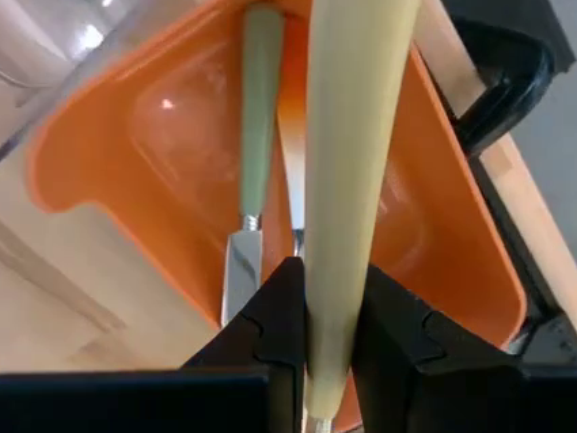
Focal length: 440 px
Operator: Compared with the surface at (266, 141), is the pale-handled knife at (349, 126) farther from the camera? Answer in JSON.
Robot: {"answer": false}
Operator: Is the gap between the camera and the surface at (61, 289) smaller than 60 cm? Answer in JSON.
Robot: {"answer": true}
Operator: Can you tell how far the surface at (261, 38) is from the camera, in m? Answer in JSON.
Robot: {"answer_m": 0.196}
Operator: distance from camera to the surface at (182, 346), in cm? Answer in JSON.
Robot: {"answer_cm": 30.1}
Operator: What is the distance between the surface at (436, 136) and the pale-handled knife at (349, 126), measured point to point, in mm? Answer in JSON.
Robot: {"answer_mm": 126}
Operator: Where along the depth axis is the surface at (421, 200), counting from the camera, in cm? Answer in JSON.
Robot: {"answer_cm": 25.3}
